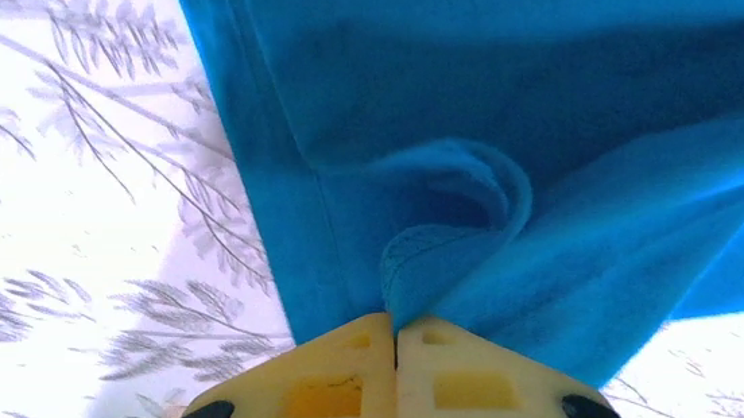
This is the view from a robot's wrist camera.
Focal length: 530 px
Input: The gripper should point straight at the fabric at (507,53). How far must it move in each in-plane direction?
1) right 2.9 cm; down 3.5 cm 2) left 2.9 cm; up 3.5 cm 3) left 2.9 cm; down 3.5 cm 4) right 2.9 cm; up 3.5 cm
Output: 4
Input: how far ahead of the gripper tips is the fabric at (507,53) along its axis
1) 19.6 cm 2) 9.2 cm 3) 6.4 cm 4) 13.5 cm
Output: 3
